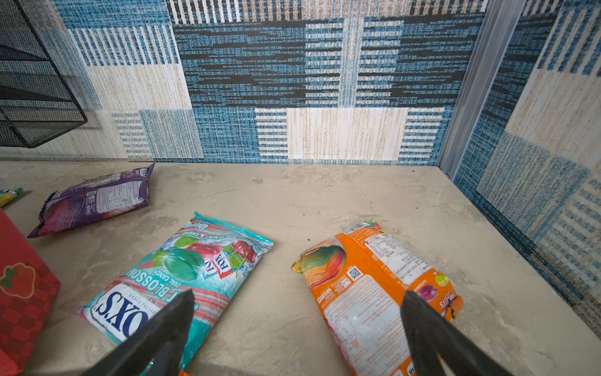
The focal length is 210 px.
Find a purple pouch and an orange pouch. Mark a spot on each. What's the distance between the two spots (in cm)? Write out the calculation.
Purple pouch: pixel (107, 196), depth ≈ 33.6 cm
Orange pouch: pixel (360, 270), depth ≈ 21.0 cm
Gap in the image plane ≈ 37.0 cm
Depth gap = 33.6 - 21.0 = 12.6 cm
Distance = √(gap in the image plane² + depth gap²) = √(37.0² + 12.6²) = 39.1 cm
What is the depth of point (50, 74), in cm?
41.5
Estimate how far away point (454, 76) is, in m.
0.401
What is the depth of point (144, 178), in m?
0.380
